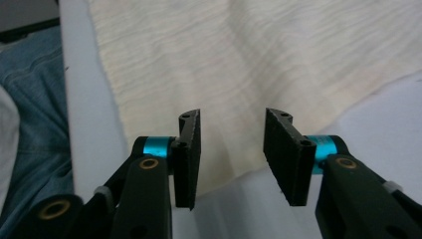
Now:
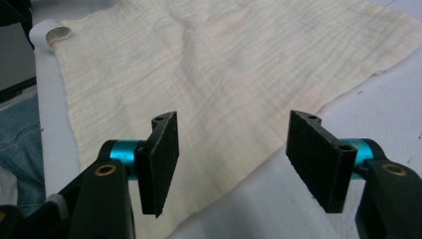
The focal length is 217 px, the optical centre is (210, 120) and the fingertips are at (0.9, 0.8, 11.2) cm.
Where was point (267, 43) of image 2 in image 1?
[324, 11]
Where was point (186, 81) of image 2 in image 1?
[235, 39]
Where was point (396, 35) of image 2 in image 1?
out of view
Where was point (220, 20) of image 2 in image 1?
out of view
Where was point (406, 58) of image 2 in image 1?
out of view
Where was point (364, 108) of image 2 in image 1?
out of view
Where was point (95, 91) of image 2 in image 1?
[129, 34]
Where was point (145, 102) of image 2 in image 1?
[188, 54]
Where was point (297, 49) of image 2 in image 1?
[357, 22]
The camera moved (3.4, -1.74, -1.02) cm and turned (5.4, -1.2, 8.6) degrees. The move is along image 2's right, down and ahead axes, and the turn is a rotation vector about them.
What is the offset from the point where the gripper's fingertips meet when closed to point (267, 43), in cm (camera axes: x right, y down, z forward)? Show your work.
Match in image 1: (324, 11)
Lens distortion: small
Corrected for the turn = (324, 11) rotated by (-5.4, 1.2, -8.6) degrees = (309, 19)
Disparity in x = 309 − 267 = 42 px
Pixels from centre = 309 − 210 = 99 px
Depth = (focal length × move right − pixels from centre × move ahead) ÷ disparity = (217 × 3.4 − 99 × (-1.02)) ÷ 42 = (737.8 − (-100.98)) ÷ 42 = 838.78 ÷ 42 = 20.0 cm
Right of the camera = (x − centre x) × depth ÷ focal length = (267 − 210) × 20.0 ÷ 217 = 5.3 cm
Down from the camera = (y − centre y) × depth ÷ focal length = (43 − 120) × 20.0 ÷ 217 = -7.1 cm
Offset = (right, down, depth) − fingertips = (5.3, -7.1, 20.0) − (0.9, 0.8, 11.2) = (4.4, -7.9, 8.8) cm
Between the fingers? no
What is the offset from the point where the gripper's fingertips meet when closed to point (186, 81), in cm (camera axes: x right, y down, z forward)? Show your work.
Match in image 1: (235, 39)
Lens distortion: small
Corrected for the turn = (235, 39) rotated by (-5.4, 1.2, -8.6) degrees = (228, 58)
Disparity in x = 228 − 186 = 42 px
Pixels from centre = 228 − 210 = 18 px
Depth = (focal length × move right − pixels from centre × move ahead) ÷ disparity = (217 × 3.4 − 18 × (-1.02)) ÷ 42 = (737.8 − (-18.36)) ÷ 42 = 756.16 ÷ 42 = 18.0 cm
Right of the camera = (x − centre x) × depth ÷ focal length = (186 − 210) × 18.0 ÷ 217 = -2.0 cm
Down from the camera = (y − centre y) × depth ÷ focal length = (81 − 120) × 18.0 ÷ 217 = -3.2 cm
Offset = (right, down, depth) − fingertips = (-2.0, -3.2, 18.0) − (0.9, 0.8, 11.2) = (-2.9, -4.0, 6.8) cm
Between the fingers? no
